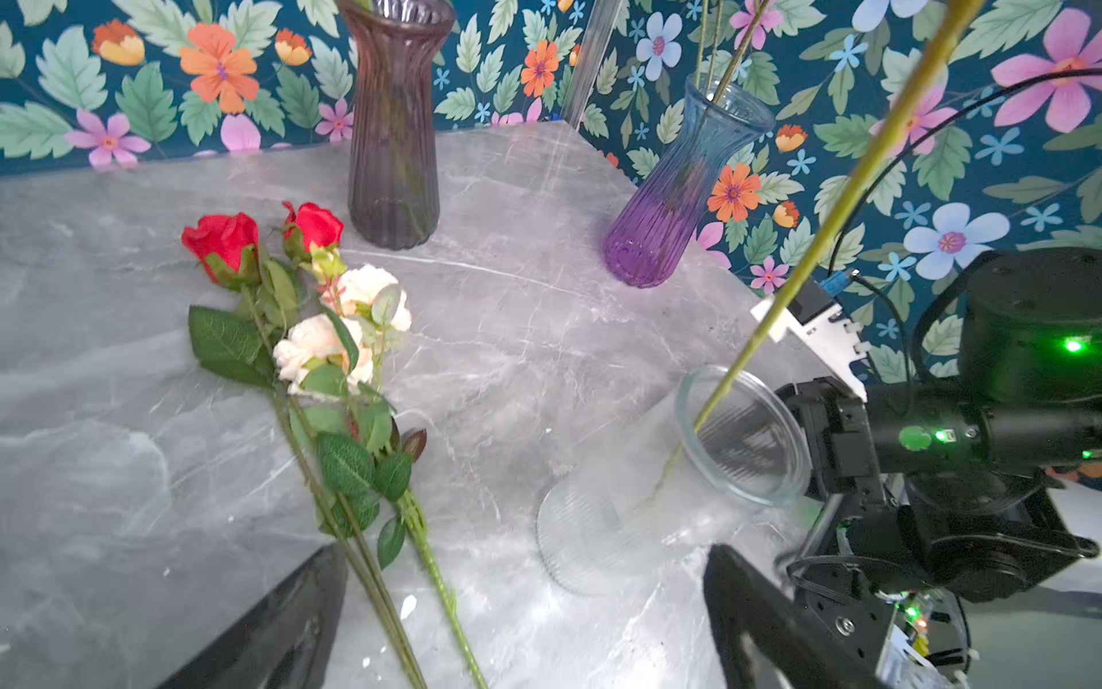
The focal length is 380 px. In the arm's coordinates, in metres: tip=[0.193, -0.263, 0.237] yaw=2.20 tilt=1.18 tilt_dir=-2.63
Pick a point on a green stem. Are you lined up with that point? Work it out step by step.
Green stem: at (411, 513)
Spot straight below the gripper: (435, 652)
Gap right in the picture ~ -0.032 m
Gap up in the picture ~ 0.079 m
Picture right, in the arm's axes = (cos(yaw), sin(yaw)) = (cos(2.20), sin(2.20)) = (-0.589, 0.808)
Picture up, in the arm's axes = (-sin(yaw), cos(yaw)) = (-0.808, -0.589)
Move = gap right * picture right + gap up * picture up = -0.032 * (-0.589, 0.808) + 0.079 * (-0.808, -0.589) = (-0.045, -0.072) m
Goal = tip + move = (0.193, -0.263) + (-0.045, -0.072) = (0.148, -0.335) m
Length of the move = sqrt((-0.045)**2 + (-0.072)**2) = 0.085 m
Lined up (within 0.02 m)? 0.085 >= 0.02, so no
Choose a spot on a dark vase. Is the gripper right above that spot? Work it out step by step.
Dark vase: at (403, 30)
Spot straight below the gripper: (435, 652)
Gap right in the picture ~ -0.097 m
Gap up in the picture ~ 0.348 m
Picture right, in the arm's axes = (cos(yaw), sin(yaw)) = (cos(2.20), sin(2.20)) = (-0.589, 0.808)
Picture up, in the arm's axes = (-sin(yaw), cos(yaw)) = (-0.808, -0.589)
Move = gap right * picture right + gap up * picture up = -0.097 * (-0.589, 0.808) + 0.348 * (-0.808, -0.589) = (-0.224, -0.283) m
Goal = tip + move = (0.193, -0.263) + (-0.224, -0.283) = (-0.031, -0.546) m
Length of the move = sqrt((-0.224)**2 + (-0.283)**2) = 0.361 m
Lined up (within 0.02 m)? 0.361 >= 0.02, so no
